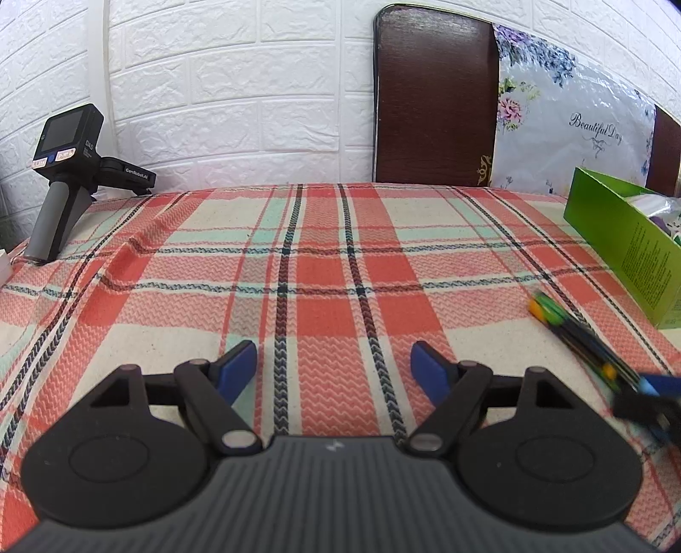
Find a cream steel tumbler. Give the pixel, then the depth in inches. not found
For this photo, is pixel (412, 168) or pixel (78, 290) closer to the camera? pixel (78, 290)
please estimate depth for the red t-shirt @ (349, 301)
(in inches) not visible
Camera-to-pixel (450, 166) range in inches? 16 inches
